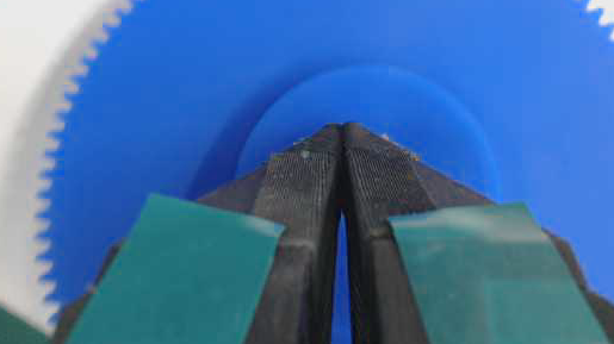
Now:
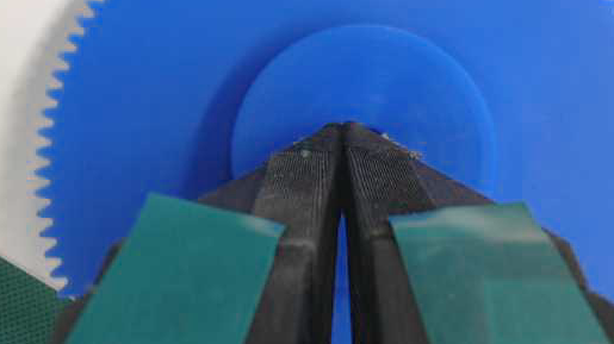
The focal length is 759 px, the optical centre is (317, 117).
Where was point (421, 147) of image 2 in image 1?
hidden
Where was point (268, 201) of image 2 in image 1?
on the gripper
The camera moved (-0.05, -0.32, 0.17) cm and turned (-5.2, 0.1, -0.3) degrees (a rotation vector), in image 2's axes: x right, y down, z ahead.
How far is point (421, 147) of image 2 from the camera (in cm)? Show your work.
Same point in image 1: hidden, so can't triangulate
Estimated depth ≈ 15.0 cm
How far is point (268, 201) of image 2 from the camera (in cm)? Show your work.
Same point in image 1: it moves with the camera, so can't triangulate
Estimated depth ≈ 10.4 cm
